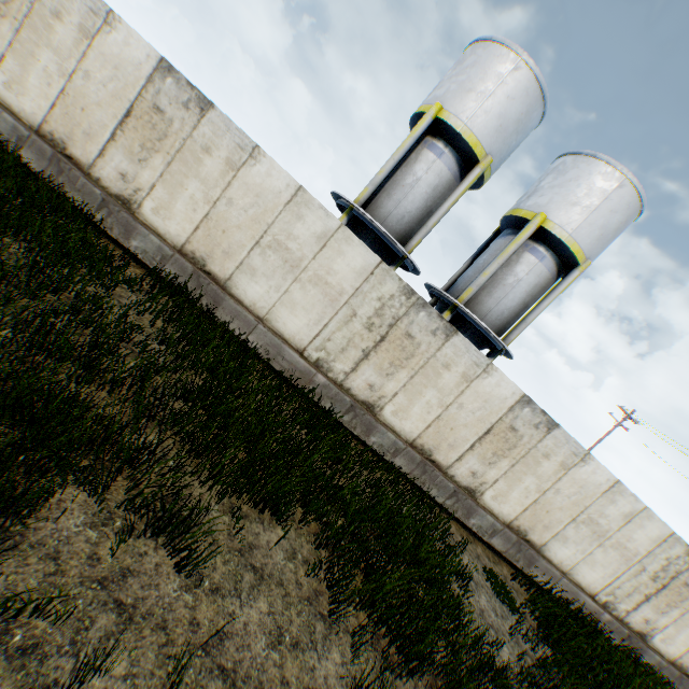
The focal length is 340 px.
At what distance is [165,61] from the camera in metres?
7.07

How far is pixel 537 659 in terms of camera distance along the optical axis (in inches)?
261

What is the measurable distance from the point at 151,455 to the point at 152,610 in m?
1.63

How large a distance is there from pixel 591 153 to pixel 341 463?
15040mm

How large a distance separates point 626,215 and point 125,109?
16.7m

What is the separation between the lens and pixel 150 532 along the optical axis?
3.30m

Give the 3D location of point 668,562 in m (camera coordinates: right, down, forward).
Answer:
(9.16, 6.17, 9.76)

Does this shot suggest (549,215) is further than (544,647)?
Yes

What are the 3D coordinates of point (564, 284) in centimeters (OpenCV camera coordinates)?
(894, -243, 1398)

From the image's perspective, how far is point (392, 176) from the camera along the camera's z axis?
1360 centimetres

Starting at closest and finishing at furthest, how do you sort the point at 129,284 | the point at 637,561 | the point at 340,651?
the point at 340,651 < the point at 129,284 < the point at 637,561

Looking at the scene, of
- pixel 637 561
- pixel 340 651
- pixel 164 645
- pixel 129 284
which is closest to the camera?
pixel 164 645

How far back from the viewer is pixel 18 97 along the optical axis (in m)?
7.20

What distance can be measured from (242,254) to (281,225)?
3.65 ft

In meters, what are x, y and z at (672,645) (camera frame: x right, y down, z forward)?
(9.89, 9.08, 10.40)

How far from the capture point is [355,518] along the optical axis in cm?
529

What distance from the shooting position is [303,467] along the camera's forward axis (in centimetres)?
511

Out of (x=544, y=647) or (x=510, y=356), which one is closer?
(x=544, y=647)

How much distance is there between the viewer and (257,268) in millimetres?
7969

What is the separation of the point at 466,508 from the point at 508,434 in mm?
2353

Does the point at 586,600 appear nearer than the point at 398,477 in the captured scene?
No

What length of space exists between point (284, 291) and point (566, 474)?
8742 millimetres

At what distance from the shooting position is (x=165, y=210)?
769 cm
